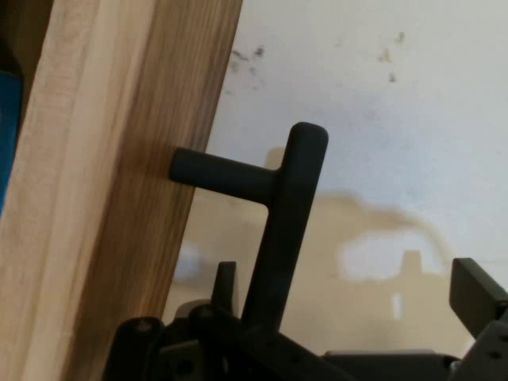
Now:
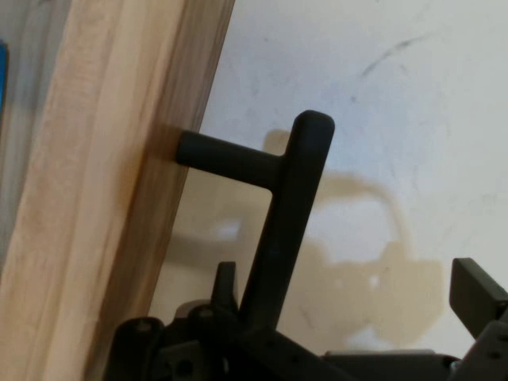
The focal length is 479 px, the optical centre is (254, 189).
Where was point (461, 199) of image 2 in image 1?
out of view
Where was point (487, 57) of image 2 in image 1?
out of view
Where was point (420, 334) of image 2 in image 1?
out of view
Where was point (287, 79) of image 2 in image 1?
out of view
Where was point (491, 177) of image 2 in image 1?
out of view
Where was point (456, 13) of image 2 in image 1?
out of view
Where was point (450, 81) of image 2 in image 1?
out of view
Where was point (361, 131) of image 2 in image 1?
out of view
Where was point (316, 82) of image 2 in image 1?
out of view
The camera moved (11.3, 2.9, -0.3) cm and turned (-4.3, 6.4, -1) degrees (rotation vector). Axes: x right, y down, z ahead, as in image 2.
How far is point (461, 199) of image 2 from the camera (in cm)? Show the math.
Same point in image 1: out of view, so can't triangulate
Depth by eye ~ 24.9 cm
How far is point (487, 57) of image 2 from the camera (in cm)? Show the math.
Same point in image 1: out of view, so can't triangulate
Depth by eye ~ 24.5 cm
